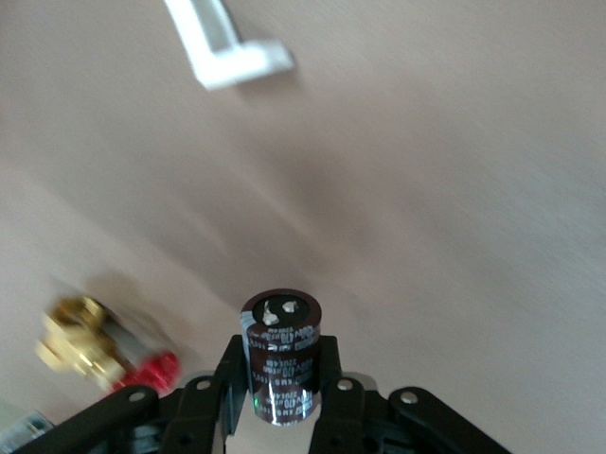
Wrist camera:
A string stretched from the point at (x=472, y=172) to the point at (x=549, y=238) would measure 0.042 m.
In camera coordinates, the point at (x=374, y=62) has a depth of 0.130 m.
The camera's distance to the point at (x=472, y=172) comes out to 0.139 m.
The distance between the lens and the point at (x=408, y=230) is 0.153 m.
Along the camera's viewing axis, the point at (x=131, y=156) is 0.162 m out.
Relative to the camera, the point at (x=578, y=307) sits at a depth of 0.154 m.
